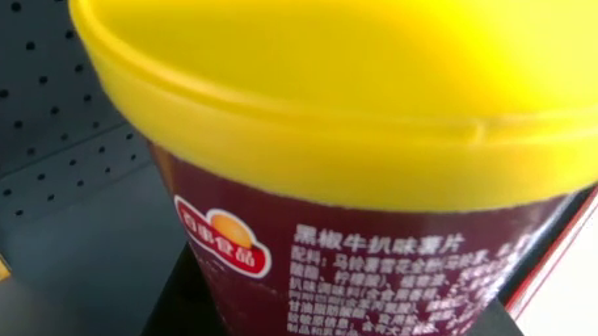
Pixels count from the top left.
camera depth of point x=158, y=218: 35.6 cm
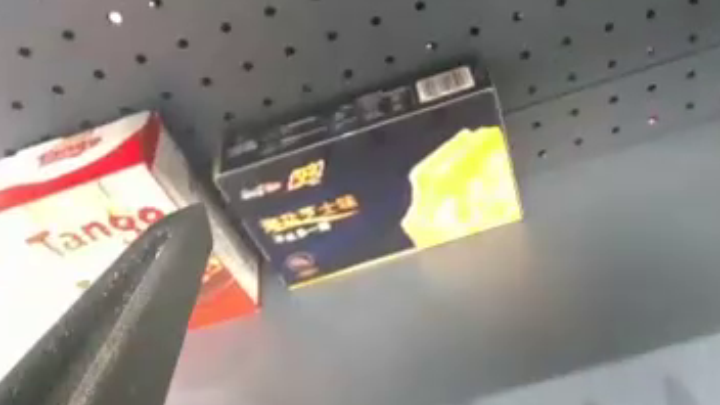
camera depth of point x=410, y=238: 43.2 cm
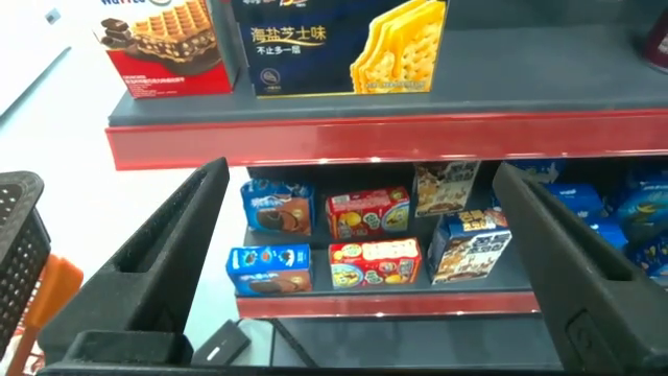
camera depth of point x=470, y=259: 55.8 cm
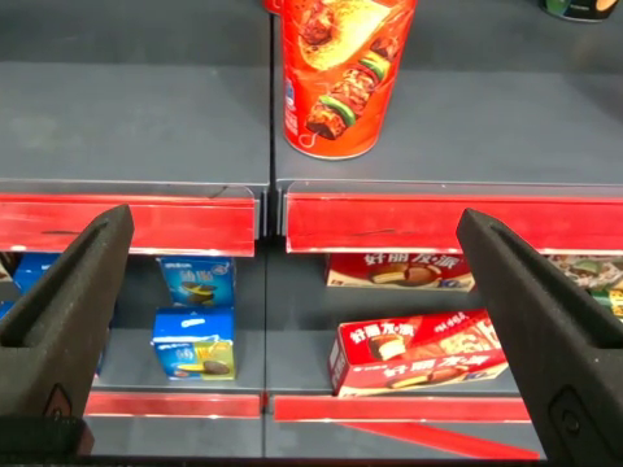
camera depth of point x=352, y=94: 24.9 cm
